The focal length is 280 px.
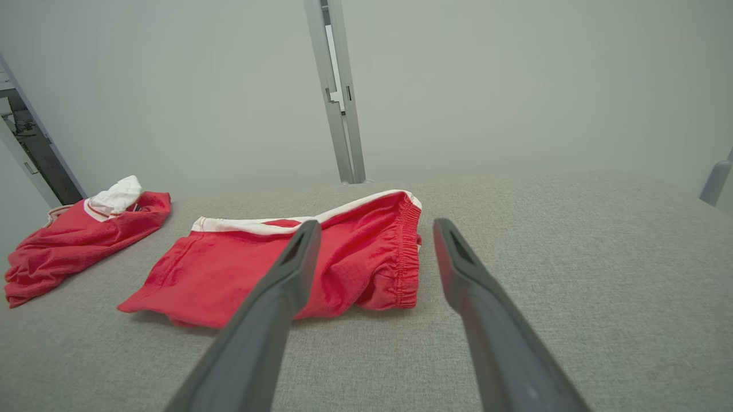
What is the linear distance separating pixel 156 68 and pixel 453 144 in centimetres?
82.8

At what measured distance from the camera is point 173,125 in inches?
32.48

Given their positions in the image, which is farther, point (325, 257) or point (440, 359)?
point (325, 257)

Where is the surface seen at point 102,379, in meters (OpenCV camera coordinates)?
(-0.230, 0.153, 0.233)

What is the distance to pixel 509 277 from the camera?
26.4 cm

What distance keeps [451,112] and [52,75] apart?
45.83 inches

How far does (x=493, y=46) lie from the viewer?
628 mm

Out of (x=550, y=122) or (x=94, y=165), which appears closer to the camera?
(x=550, y=122)

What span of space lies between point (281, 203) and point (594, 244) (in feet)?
1.368

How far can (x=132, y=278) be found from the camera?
33.9cm

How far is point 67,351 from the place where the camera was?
0.857ft

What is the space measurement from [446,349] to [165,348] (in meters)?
0.246

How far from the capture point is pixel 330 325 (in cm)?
24.5

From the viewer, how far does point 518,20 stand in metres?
0.600

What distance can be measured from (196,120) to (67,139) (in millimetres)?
509

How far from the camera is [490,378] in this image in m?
0.061

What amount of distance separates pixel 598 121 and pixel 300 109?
29.58 inches

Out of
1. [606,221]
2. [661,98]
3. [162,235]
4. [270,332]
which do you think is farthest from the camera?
[661,98]

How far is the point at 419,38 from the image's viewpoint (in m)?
0.639

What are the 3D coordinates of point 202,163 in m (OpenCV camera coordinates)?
(-0.508, -0.127, 0.874)

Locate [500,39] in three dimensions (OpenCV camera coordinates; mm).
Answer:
(302, -369, 621)

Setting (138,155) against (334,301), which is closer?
(334,301)

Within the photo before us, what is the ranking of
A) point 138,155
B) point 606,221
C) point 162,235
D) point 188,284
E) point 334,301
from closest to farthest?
1. point 334,301
2. point 188,284
3. point 606,221
4. point 162,235
5. point 138,155
